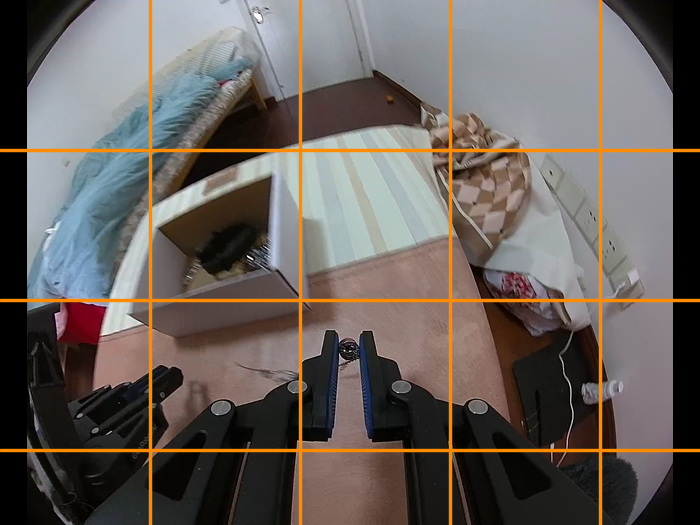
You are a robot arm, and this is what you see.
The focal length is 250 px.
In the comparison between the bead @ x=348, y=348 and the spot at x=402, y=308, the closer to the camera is the bead @ x=348, y=348.
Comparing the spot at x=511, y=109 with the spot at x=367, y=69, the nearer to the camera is the spot at x=511, y=109.
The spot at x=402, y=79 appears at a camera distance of 128.6 cm.
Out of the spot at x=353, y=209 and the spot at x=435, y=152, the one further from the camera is the spot at x=435, y=152.
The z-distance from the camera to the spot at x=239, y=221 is 26.3 cm.
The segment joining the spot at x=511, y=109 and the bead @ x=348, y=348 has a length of 84.0 cm.
